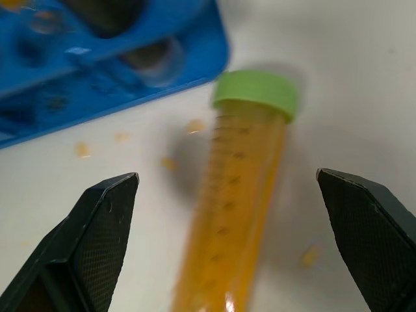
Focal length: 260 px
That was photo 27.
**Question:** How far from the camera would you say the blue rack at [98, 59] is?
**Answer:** approx. 4.2 in

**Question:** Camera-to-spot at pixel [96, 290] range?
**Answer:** approx. 2.5 in

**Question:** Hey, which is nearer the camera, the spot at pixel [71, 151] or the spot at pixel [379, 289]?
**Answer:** the spot at pixel [379, 289]

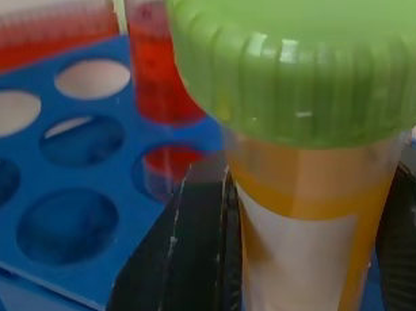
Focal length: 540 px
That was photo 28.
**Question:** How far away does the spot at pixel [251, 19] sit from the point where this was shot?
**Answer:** approx. 2.1 in

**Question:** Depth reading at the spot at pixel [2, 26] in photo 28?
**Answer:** approx. 11.1 in

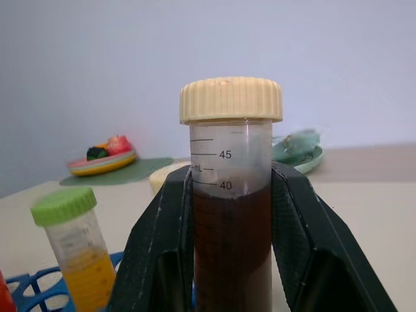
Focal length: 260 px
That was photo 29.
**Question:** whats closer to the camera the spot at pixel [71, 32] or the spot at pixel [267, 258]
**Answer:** the spot at pixel [267, 258]

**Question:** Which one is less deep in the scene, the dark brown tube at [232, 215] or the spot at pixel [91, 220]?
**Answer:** the dark brown tube at [232, 215]

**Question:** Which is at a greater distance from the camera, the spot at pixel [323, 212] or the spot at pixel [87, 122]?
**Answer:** the spot at pixel [87, 122]

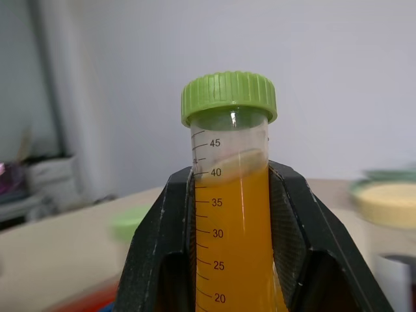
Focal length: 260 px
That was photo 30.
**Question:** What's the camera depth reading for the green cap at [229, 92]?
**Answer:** approx. 2.9 in

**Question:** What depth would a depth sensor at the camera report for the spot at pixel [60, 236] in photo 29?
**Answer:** approx. 5.8 in

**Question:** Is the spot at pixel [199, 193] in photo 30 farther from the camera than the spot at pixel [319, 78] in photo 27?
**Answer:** no

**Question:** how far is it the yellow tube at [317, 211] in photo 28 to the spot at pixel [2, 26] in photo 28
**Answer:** approx. 10.1 in

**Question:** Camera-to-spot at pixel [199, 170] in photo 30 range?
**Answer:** approx. 3.3 in

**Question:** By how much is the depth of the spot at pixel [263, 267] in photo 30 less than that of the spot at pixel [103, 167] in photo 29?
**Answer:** 25.7 in

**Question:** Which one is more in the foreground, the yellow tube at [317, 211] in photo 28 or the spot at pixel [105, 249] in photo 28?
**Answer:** the yellow tube at [317, 211] in photo 28

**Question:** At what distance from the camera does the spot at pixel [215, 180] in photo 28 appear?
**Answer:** approx. 3.2 in

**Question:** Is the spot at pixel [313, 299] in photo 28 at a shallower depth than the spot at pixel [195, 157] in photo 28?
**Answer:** yes

